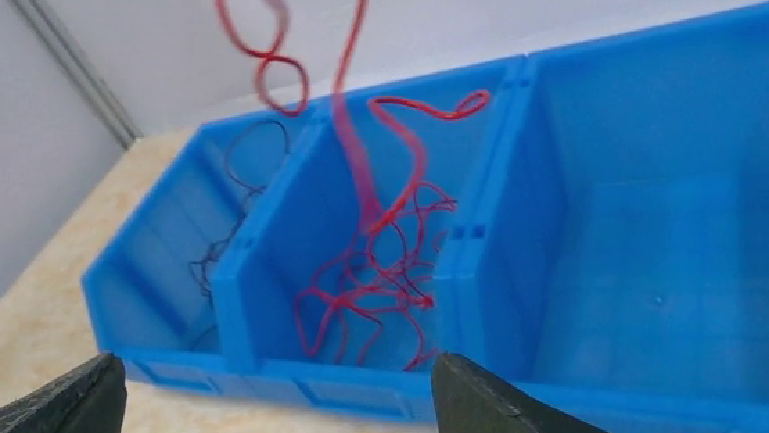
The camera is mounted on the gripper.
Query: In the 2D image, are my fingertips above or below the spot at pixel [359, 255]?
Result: below
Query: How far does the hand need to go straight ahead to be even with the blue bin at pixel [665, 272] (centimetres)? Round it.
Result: approx. 16 centimetres
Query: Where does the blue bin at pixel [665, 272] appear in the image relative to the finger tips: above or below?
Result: above
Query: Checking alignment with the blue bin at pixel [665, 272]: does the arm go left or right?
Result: right
